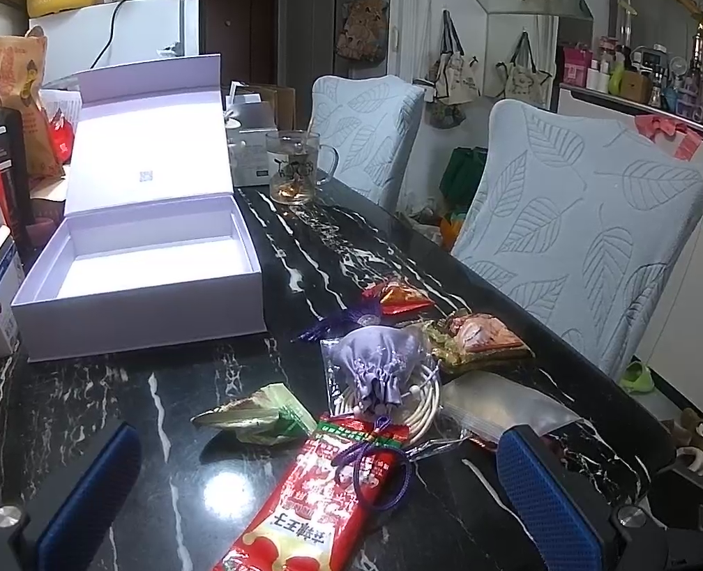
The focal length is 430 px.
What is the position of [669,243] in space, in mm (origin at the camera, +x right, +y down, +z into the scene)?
(453, -63, 483)

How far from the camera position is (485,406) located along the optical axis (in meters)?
0.255

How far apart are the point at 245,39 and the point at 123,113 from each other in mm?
3712

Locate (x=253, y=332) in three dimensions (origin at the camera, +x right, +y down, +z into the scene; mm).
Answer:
(-85, 41, 365)

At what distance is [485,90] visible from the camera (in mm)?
2312

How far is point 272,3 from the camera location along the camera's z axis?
3429 millimetres

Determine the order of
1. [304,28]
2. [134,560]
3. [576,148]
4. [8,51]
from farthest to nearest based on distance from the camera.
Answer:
[304,28]
[576,148]
[8,51]
[134,560]

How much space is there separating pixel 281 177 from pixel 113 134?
0.266m

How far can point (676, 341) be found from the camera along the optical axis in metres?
1.312

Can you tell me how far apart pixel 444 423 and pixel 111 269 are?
0.398m

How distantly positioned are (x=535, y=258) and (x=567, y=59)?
145.1 cm

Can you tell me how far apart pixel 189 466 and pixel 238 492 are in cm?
3.8

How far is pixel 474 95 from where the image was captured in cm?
223.4

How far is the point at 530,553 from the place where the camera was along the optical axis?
19.4 centimetres

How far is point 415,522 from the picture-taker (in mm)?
216

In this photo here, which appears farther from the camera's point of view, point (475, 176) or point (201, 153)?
point (475, 176)

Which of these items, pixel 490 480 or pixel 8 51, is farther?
pixel 8 51

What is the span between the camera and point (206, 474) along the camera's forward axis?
23.3cm

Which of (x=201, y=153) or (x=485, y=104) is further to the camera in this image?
(x=485, y=104)

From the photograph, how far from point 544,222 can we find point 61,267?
0.709m

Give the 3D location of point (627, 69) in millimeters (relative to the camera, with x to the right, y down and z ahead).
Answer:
(1190, -915, 1368)

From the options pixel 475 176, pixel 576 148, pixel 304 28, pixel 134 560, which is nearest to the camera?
pixel 134 560

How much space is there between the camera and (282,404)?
278 millimetres
